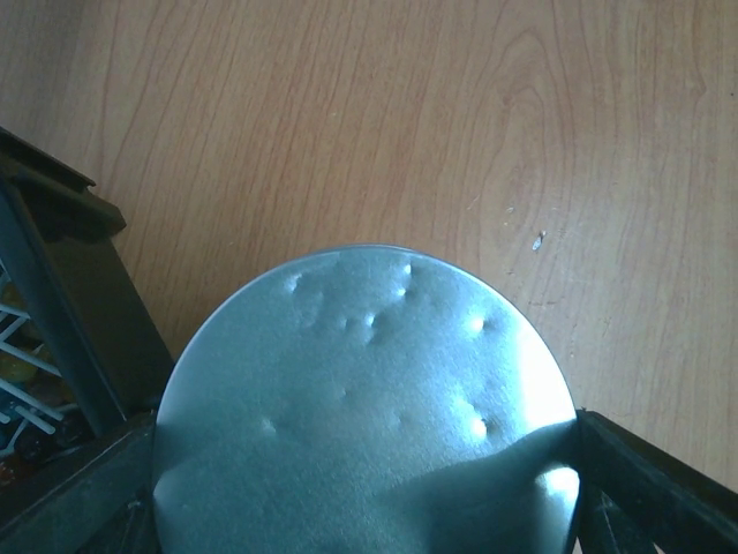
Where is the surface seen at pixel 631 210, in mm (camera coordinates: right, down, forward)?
(124, -32, 208)

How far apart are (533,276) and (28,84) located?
248 millimetres

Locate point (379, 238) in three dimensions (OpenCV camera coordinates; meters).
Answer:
(0.007, -0.018, 0.203)

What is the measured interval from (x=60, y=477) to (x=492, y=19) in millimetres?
243

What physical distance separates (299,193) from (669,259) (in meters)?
0.173

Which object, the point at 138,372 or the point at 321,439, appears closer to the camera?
the point at 321,439

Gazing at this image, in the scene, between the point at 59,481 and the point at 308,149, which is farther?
the point at 308,149

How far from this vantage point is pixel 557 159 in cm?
21.0

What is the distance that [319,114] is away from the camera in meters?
0.209

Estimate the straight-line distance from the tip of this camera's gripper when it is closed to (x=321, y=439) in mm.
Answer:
16

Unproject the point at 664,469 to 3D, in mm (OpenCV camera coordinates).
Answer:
(45, 28, 67)

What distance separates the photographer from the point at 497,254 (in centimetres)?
20.4

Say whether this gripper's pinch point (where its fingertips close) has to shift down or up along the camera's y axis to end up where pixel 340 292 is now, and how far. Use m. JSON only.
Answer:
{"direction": "up", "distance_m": 0.032}

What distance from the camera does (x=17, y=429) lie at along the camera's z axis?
17.8cm

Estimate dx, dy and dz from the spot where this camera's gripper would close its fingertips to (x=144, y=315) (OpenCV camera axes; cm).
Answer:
(-9.2, -1.9, 9.0)

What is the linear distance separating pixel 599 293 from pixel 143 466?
0.191 m

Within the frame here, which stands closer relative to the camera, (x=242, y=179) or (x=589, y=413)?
(x=589, y=413)

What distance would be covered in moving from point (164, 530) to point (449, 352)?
0.201 ft

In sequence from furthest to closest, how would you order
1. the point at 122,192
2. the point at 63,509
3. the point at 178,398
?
1. the point at 122,192
2. the point at 178,398
3. the point at 63,509

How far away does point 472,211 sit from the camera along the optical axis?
8.10 inches

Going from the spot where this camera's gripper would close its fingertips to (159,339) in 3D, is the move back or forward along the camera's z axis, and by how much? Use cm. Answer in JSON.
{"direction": "forward", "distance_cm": 9.4}

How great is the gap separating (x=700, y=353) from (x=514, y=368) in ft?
0.557

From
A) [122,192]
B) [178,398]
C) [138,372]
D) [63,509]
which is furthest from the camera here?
[122,192]

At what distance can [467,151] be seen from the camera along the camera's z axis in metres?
0.209

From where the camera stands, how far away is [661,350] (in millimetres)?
200

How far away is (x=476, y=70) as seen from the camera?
214 mm

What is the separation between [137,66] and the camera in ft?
0.685
